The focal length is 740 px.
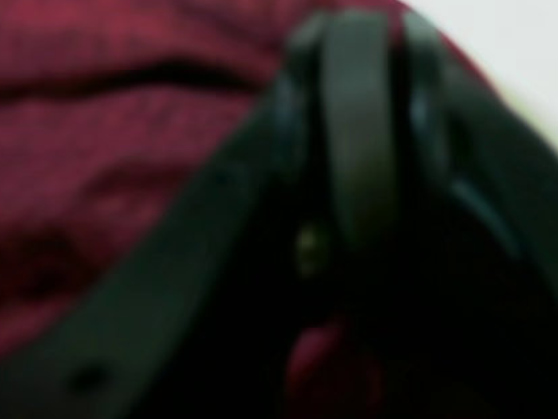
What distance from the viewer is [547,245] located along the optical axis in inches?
2.81

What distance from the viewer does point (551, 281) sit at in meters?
0.068

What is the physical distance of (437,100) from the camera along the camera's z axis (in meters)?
0.092

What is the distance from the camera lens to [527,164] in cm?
8.2

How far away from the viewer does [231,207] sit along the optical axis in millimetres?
83

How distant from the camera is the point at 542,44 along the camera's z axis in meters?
0.119

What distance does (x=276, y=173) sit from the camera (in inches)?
3.45

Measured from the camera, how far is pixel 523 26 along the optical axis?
0.120m
